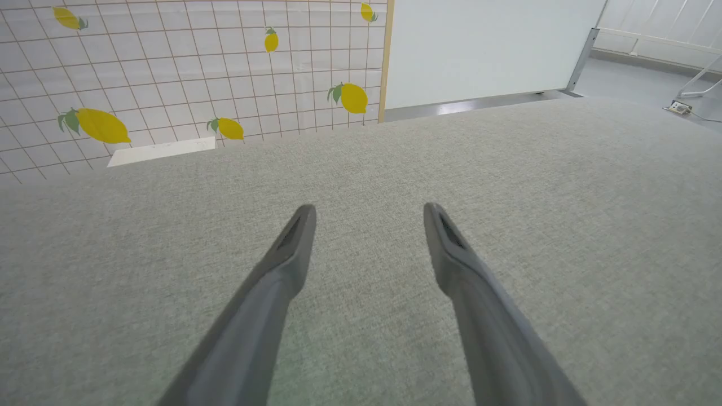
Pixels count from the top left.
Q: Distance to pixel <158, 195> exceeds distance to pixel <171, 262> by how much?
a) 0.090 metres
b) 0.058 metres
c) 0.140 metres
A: b)
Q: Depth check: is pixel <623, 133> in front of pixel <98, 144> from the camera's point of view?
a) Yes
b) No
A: a)
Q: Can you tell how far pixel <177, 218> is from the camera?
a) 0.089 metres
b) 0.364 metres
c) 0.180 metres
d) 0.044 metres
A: c)
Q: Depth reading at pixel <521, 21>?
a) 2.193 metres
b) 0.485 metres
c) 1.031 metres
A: c)
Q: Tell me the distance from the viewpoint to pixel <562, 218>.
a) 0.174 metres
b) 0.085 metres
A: a)
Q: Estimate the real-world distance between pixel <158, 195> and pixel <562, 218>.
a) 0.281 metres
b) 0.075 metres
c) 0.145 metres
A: a)
